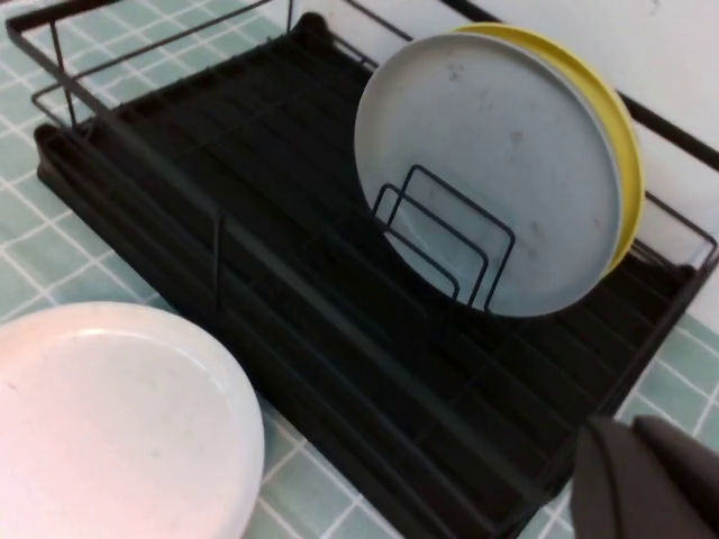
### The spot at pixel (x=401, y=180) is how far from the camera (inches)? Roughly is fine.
19 inches.

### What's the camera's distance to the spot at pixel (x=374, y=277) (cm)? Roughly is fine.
49 centimetres.

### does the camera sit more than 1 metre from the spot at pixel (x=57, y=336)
No.

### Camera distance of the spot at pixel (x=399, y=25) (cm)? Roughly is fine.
58 centimetres.

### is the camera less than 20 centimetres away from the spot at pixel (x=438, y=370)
No.

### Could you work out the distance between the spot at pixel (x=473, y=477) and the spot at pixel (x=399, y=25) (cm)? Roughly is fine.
38 centimetres.

